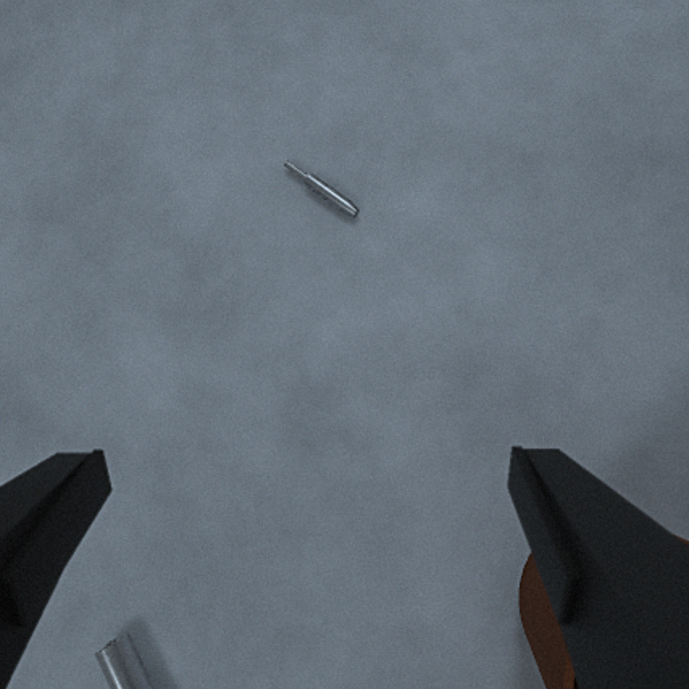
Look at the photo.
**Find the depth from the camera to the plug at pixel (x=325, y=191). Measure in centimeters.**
32.7

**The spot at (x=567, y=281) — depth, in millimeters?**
303

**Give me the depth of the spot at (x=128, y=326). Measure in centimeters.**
34.4

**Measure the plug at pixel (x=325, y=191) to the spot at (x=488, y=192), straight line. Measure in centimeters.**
9.2

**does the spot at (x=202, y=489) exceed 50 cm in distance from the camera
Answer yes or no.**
No.

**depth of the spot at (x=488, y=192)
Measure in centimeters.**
31.8

